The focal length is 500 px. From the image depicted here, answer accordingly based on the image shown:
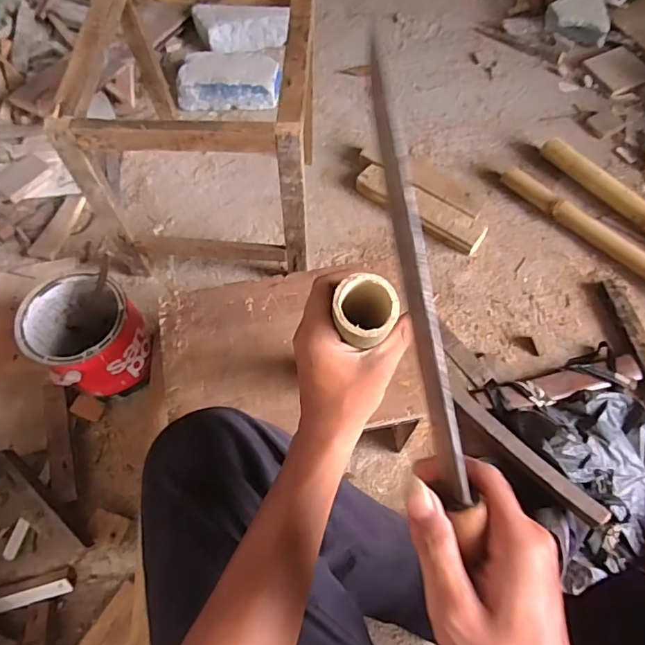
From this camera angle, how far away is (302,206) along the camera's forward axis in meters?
0.744

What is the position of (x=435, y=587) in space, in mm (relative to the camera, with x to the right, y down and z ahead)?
(58, 136, 250)

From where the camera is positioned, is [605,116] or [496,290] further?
[605,116]

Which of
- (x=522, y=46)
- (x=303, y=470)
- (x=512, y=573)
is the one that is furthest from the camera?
(x=522, y=46)

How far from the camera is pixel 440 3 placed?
1.286 metres

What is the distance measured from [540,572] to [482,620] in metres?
0.039

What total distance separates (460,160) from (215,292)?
640 mm

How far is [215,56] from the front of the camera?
1.089 metres

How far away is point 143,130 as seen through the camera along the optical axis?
24.80 inches

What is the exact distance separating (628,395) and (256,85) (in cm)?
93.2

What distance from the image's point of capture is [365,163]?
101.3 centimetres

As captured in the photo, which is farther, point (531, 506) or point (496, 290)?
point (496, 290)

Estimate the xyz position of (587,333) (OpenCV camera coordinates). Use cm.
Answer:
(46.6, 2.2, 85.4)

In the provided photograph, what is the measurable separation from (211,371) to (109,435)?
11.85 inches

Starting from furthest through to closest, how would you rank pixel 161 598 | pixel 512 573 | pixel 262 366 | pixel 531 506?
pixel 531 506 → pixel 262 366 → pixel 161 598 → pixel 512 573

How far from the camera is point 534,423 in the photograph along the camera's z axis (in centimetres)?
73.8

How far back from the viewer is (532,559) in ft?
0.820

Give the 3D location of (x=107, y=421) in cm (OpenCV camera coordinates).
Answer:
(-33.9, 16.0, 81.5)

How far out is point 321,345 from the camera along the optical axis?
0.369 meters

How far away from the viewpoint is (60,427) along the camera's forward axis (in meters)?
0.785

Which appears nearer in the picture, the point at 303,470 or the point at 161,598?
the point at 303,470

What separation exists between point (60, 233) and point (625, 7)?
137.8 cm

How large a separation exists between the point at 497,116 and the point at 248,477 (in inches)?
38.81
